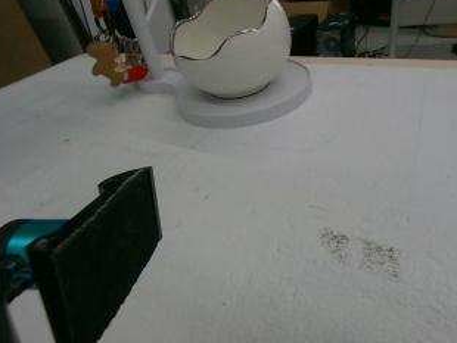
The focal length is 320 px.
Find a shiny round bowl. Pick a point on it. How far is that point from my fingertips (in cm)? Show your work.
Where the fingertips would meet: at (300, 184), depth ≈ 11.2 cm
Shiny round bowl: at (230, 41), depth ≈ 29.9 cm
Ahead = object depth - fingertip depth = 29.9 - 11.2 = 18.7 cm
Right of the fingertips ≈ -5.1 cm
Down from the fingertips ≈ -12.3 cm
Total distance = sqrt(ahead^2 + right^2 + down^2) = sqrt(18.7^2 + (-5.1)^2 + (-12.3)^2) = 23.0 cm
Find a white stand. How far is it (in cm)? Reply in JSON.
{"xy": [210, 111], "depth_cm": 34.6}
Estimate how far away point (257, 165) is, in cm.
28.1
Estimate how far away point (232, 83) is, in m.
0.33
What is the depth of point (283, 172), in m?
0.27
